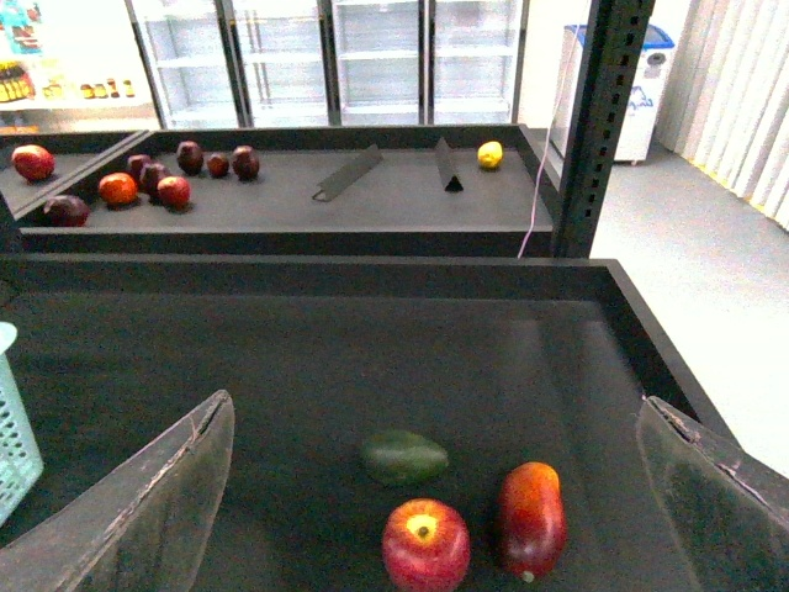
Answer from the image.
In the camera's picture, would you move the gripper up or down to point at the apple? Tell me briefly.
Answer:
Down from the camera's view.
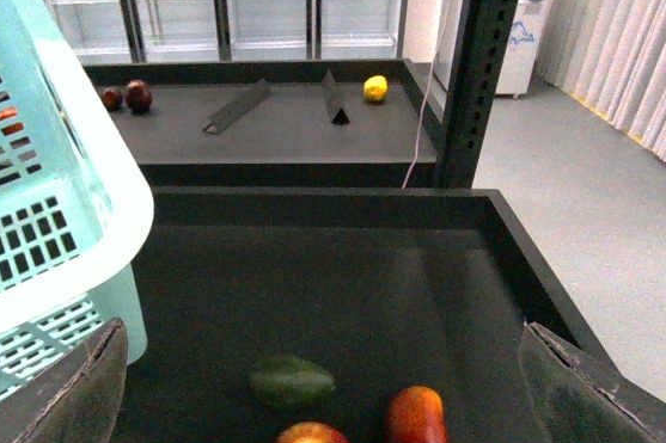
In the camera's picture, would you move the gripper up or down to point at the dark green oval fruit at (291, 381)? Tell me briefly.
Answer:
Down from the camera's view.
